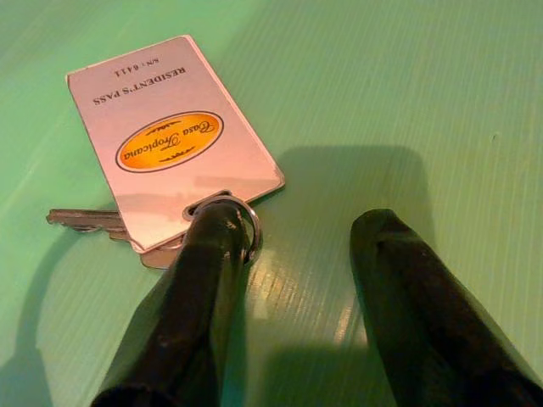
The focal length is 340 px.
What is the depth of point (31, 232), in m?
0.114
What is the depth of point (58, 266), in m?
0.108
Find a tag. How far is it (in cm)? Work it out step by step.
Location: (174, 142)
Opposite edges: (101, 165), (239, 109)
Size in pixels = √((239 - 101)² + (165 - 109)²) = 149 px
True size ≈ 5.1 cm
Depth = focal length × true size / size in pixels = 340 × 5.1 / 149 = 11.6 cm
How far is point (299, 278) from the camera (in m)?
0.099
